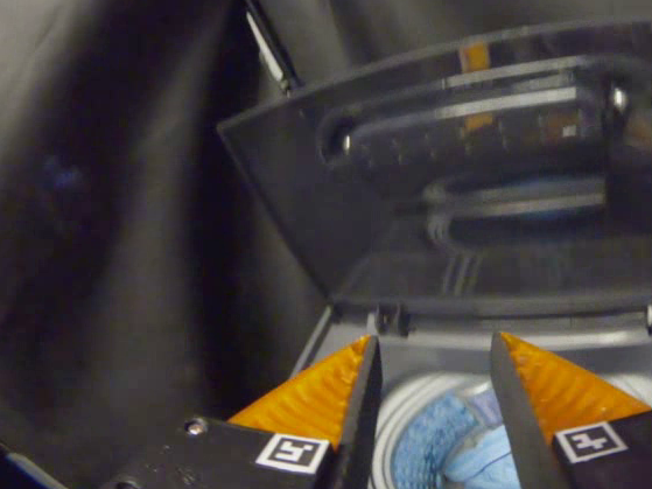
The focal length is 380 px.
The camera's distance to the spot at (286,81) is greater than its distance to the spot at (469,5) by 5.0 inches.
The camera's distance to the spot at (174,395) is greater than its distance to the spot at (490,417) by 4.3 inches.
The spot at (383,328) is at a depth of 11.9 inches.
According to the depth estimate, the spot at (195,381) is 13.2 inches from the camera.
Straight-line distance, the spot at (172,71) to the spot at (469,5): 11.2 inches.
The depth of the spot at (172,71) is 11.9 inches.
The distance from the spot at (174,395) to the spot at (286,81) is 15.1 inches.
